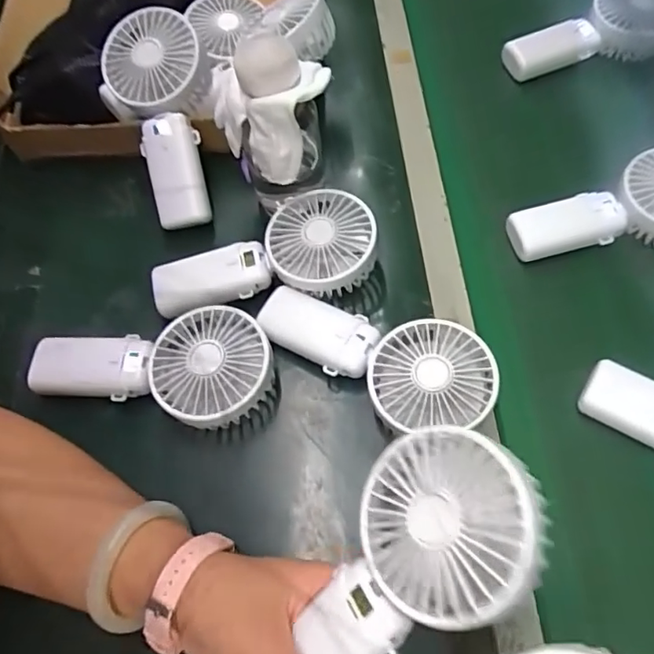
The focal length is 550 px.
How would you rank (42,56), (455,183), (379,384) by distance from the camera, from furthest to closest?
1. (455,183)
2. (42,56)
3. (379,384)

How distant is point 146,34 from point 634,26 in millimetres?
479

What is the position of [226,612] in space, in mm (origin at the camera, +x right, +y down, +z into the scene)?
(-54, 155, 299)

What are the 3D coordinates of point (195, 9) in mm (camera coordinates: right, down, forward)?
(-129, -310, 542)

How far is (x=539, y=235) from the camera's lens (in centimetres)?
47.0

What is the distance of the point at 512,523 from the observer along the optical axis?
238 millimetres

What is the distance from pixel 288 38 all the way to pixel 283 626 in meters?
0.443

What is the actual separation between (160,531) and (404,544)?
163mm

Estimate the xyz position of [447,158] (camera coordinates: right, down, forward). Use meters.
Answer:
(0.216, -0.302, 0.993)

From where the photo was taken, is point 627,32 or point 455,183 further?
point 455,183

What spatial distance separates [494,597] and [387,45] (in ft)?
1.898

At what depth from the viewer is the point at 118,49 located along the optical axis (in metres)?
0.476

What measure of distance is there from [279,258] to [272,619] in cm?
25.6

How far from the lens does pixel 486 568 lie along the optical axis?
0.237 metres

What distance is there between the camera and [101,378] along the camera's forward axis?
1.351 feet

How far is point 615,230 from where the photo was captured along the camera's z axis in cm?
46.4

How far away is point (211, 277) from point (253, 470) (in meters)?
0.156

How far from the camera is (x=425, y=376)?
381 mm

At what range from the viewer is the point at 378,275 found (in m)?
0.479

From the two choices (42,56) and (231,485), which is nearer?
(231,485)

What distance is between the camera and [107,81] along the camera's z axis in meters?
0.484

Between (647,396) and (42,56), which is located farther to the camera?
(42,56)

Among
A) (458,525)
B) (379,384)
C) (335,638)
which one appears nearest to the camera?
(458,525)
